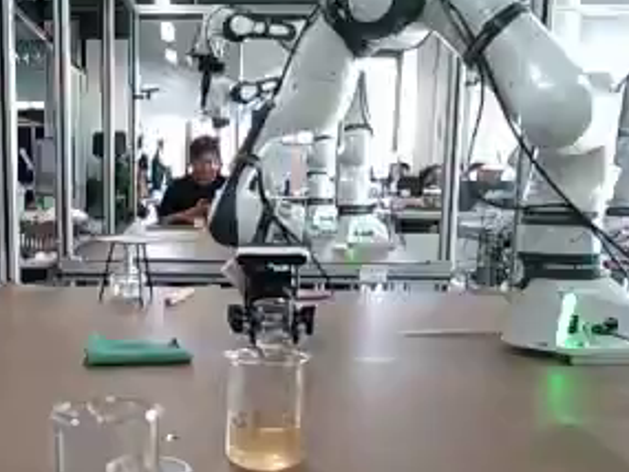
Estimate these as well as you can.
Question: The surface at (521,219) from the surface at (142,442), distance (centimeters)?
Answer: 125.4 cm.

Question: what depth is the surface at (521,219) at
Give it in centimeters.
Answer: 134.3 cm.

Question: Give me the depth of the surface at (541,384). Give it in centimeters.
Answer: 111.8 cm.

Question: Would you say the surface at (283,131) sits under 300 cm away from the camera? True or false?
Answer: True.

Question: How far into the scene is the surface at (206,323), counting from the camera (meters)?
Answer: 1.509 m.

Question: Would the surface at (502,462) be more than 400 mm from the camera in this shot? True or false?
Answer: True.

